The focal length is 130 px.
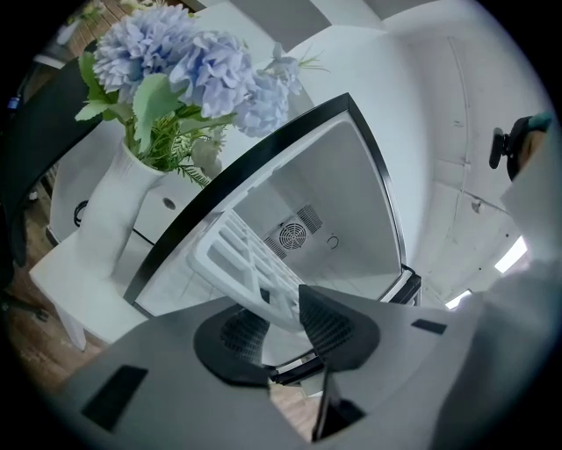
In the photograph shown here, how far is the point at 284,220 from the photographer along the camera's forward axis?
13.83 inches

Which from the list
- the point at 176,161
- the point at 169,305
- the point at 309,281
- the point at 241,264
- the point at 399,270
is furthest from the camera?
the point at 309,281

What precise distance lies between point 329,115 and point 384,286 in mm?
356

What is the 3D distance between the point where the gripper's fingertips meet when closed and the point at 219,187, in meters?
0.11

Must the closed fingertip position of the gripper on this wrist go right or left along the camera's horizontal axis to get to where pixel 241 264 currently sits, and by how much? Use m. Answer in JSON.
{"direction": "left", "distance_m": 0.035}

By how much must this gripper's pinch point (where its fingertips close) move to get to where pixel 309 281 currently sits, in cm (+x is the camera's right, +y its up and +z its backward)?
(8.3, -14.0, -29.9)

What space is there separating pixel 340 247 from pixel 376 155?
0.33m

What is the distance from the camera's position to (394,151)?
2.136 feet

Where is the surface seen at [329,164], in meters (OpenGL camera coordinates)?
(0.083, 0.101, -0.211)

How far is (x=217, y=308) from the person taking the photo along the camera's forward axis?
6.2cm

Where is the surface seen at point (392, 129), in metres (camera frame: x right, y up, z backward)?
(0.710, 0.602, -0.597)

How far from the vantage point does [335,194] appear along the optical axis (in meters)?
0.27

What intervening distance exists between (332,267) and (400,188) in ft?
2.90

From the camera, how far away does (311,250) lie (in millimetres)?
398

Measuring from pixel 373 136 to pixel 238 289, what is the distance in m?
0.22

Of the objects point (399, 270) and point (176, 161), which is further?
point (399, 270)

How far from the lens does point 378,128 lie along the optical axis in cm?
56.9

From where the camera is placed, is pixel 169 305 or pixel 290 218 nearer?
pixel 169 305

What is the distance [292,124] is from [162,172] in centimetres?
16.1

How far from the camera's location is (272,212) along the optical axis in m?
0.34

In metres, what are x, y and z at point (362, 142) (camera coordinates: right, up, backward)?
(0.100, 0.099, -0.135)

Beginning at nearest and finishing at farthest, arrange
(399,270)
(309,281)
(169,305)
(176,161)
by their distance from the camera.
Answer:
(176,161), (169,305), (399,270), (309,281)

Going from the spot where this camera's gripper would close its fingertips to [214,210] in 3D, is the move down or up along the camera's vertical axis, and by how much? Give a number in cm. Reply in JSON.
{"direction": "up", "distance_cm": 6.5}

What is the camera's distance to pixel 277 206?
1.111 ft

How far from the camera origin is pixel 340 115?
4.74 inches

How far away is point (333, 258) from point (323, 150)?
0.34 m
